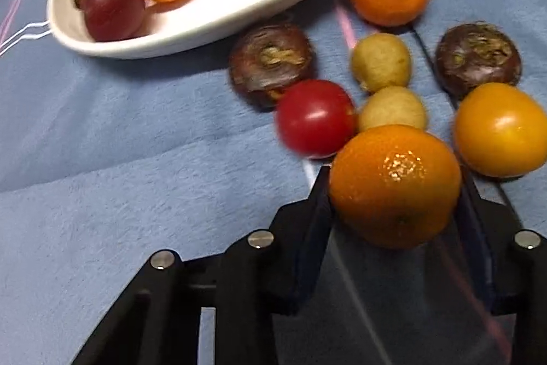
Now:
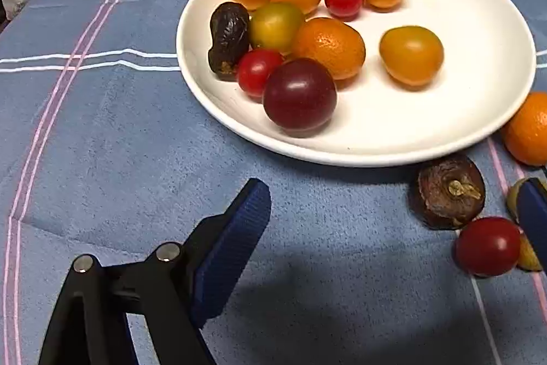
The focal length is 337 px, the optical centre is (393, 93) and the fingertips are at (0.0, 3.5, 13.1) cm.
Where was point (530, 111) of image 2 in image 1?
out of view
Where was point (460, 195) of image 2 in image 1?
[276, 62]
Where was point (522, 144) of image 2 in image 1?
out of view
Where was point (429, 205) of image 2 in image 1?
[239, 79]
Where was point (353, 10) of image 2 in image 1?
out of view
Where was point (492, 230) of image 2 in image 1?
[307, 94]
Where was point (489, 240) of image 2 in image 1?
[305, 107]
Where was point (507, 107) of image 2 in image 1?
out of view
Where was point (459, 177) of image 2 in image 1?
[275, 42]
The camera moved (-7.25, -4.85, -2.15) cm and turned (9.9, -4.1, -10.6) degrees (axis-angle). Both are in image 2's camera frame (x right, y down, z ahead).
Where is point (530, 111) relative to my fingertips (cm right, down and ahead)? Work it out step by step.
In image 1: out of view, so can't triangulate
Estimated depth: about 18.4 cm
Right of the camera: about 8.0 cm
Down from the camera: about 1.1 cm
From the fingertips = (right, down, depth) - fingertips = (8.0, 1.1, 18.4) - (0.0, 3.5, 13.1) = (8.0, -2.4, 5.3) cm
Is that point where the fingertips would close? no
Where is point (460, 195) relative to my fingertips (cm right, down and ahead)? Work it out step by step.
In image 1: (276, 62)
Lens distortion: small
Corrected for the turn = (276, 62) rotated by (-9.9, 4.1, 10.6) degrees = (305, 102)
Parallax in x = 305 - 460 = -155 px
Pixels from centre = 305 - 393 = -88 px
Depth = (focal length * move right - pixels from centre * move ahead) / parallax = (337 * (-7.25) - (-88) * (-2.15)) / (-155) = (-2443.25 - 189.2) / (-155) = -2632.45 / (-155) = 17.0 cm
Right of the camera: about 3.6 cm
Down from the camera: about 5.4 cm
From the fingertips = (right, down, depth) - fingertips = (3.6, 5.4, 17.0) - (0.0, 3.5, 13.1) = (3.6, 1.9, 3.9) cm
Is that point where the fingertips would close? no
